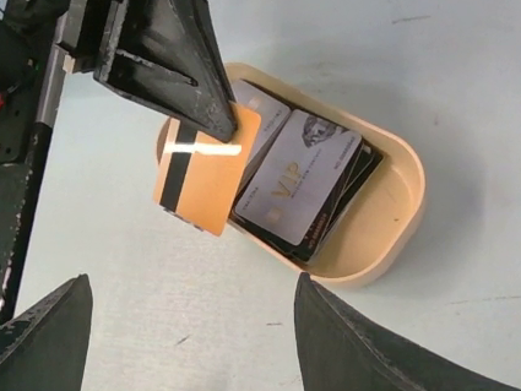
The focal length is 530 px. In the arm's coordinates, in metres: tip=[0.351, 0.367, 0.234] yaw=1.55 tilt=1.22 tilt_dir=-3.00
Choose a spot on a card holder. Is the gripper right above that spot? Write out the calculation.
Card holder: at (374, 228)
Where the gripper would land: (330, 350)
Gap right in the picture: about 0.035 m
Gap up in the picture: about 0.078 m
Picture right, in the arm's axes = (cos(yaw), sin(yaw)) = (cos(1.55), sin(1.55)) = (0.021, 1.000)
Picture up, in the arm's axes = (-sin(yaw), cos(yaw)) = (-1.000, 0.021)
Move = gap right * picture right + gap up * picture up = 0.035 * (0.021, 1.000) + 0.078 * (-1.000, 0.021) = (-0.077, 0.037) m
Goal = tip + move = (0.351, 0.367) + (-0.077, 0.037) = (0.274, 0.404) m
Length of the move = sqrt((-0.077)^2 + 0.037^2) = 0.085 m
Lined up (within 0.02 m)? 0.085 >= 0.02, so no
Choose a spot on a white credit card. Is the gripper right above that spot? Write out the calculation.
White credit card: at (305, 161)
Where the gripper would land: (330, 350)
Gap right in the picture: about -0.003 m
Gap up in the picture: about 0.125 m
Picture right, in the arm's axes = (cos(yaw), sin(yaw)) = (cos(1.55), sin(1.55)) = (0.021, 1.000)
Picture up, in the arm's axes = (-sin(yaw), cos(yaw)) = (-1.000, 0.021)
Move = gap right * picture right + gap up * picture up = -0.003 * (0.021, 1.000) + 0.125 * (-1.000, 0.021) = (-0.125, 0.000) m
Goal = tip + move = (0.351, 0.367) + (-0.125, 0.000) = (0.226, 0.367) m
Length of the move = sqrt((-0.125)^2 + 0.000^2) = 0.125 m
Lined up (within 0.02 m)? 0.125 >= 0.02, so no
